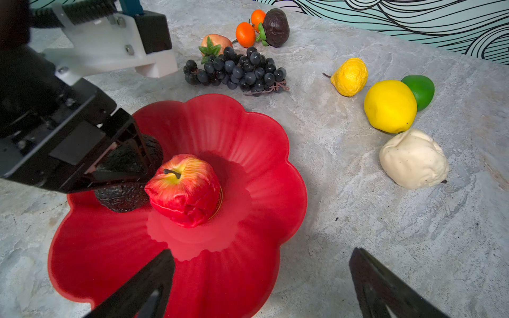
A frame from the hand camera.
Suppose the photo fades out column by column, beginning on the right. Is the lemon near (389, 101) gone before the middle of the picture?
yes
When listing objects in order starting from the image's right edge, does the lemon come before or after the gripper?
before
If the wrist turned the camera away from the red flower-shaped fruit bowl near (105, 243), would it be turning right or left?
right
